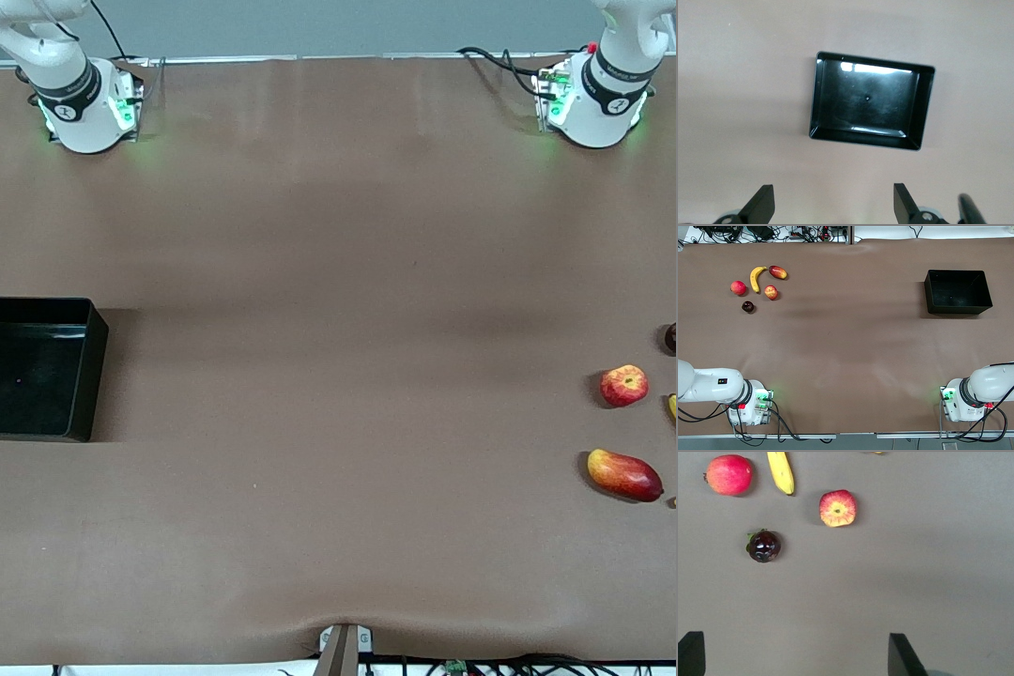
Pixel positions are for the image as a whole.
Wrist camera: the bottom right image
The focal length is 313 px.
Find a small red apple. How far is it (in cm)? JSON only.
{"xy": [837, 507], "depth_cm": 54.0}
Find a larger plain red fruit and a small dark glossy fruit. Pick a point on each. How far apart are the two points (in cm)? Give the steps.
Larger plain red fruit: at (729, 474), depth ≈ 53.8 cm
Small dark glossy fruit: at (765, 546), depth ≈ 57.2 cm
Offset across the image ≈ 13.7 cm
Depth offset = 57.2 - 53.8 = 3.4 cm
Total distance = √(offset across the image² + depth offset²) = √(13.7² + 3.4²) = 14.1 cm
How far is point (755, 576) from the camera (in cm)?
63.5
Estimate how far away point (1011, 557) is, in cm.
59.2
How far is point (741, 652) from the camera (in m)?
0.664
